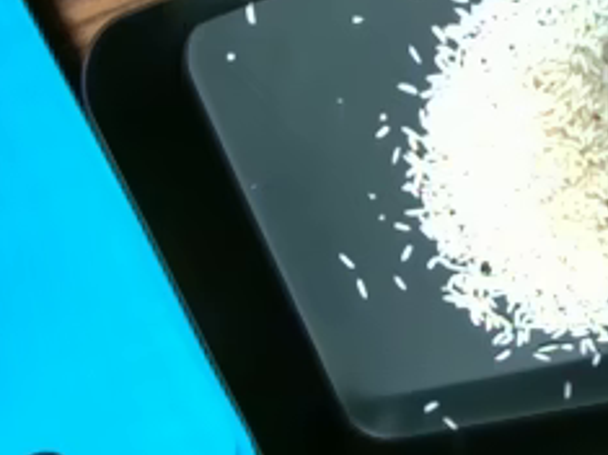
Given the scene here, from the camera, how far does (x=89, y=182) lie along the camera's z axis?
1.049 feet

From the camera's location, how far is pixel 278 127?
0.282m

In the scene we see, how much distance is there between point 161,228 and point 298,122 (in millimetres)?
55

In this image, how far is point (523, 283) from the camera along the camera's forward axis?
0.271 metres

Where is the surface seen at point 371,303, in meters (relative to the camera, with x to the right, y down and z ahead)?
(0.025, 0.027, 0.298)

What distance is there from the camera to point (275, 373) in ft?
1.001

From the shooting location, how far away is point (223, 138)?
0.956 feet

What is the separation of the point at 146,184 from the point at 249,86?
0.045 m

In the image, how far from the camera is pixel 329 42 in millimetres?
263

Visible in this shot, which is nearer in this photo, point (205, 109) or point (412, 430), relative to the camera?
point (205, 109)

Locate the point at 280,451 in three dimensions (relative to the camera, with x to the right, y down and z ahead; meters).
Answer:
(-0.007, 0.078, 0.301)

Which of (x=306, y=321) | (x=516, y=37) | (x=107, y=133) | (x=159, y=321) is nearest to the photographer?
(x=516, y=37)

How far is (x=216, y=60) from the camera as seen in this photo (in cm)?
28.1

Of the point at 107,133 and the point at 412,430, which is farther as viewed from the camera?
the point at 412,430

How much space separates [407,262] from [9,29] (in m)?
0.157

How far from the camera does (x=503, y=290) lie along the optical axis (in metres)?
0.275

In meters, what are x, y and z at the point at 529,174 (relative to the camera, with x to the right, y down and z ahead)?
(0.070, -0.016, 0.254)

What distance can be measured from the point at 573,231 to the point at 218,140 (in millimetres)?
122

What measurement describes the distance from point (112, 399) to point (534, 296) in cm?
18.2

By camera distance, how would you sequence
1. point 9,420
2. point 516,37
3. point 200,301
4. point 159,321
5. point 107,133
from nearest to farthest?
point 516,37 → point 107,133 → point 200,301 → point 159,321 → point 9,420

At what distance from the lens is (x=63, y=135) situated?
0.315m

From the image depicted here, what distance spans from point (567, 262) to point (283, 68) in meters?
0.111

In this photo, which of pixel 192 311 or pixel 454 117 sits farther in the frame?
pixel 192 311
